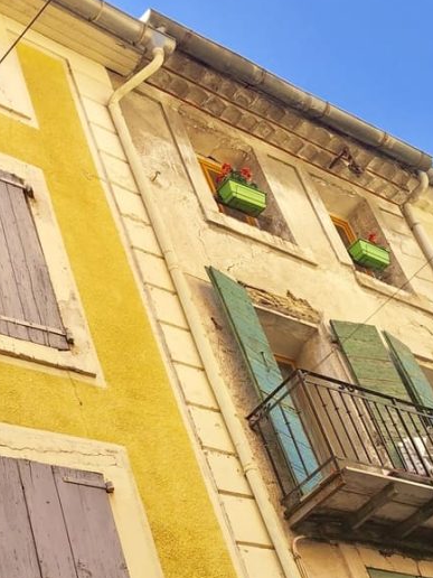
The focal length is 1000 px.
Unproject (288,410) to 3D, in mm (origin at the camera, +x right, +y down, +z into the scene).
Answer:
(574, 973, 8001)

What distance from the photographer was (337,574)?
7199mm

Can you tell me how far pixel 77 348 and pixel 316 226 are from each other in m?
4.94

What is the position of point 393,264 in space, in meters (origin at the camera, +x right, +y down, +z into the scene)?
(2.10, -0.29, 11.91)

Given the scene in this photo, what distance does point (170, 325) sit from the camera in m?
7.92

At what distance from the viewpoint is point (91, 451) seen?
6.26m

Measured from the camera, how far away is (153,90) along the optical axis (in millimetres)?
11055

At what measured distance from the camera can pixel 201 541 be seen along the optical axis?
634 cm

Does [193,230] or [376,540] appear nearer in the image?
[376,540]

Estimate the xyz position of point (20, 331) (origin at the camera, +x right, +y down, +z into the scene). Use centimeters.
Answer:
(-130, 28, 665)

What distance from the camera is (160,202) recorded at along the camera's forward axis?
9.40m

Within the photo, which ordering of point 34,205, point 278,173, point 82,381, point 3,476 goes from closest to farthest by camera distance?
point 3,476 < point 82,381 < point 34,205 < point 278,173

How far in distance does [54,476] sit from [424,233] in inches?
317

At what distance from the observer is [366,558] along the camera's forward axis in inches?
298

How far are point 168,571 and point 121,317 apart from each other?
2205 mm

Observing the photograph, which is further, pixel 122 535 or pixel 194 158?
pixel 194 158

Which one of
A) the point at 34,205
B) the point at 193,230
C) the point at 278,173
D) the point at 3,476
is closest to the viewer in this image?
the point at 3,476

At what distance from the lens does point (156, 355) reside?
295 inches

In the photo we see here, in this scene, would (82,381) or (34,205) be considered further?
(34,205)

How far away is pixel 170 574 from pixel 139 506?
1.55ft

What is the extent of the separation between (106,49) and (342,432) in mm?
4727

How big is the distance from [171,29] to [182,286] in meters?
3.90

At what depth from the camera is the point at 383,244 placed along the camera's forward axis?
12.2m
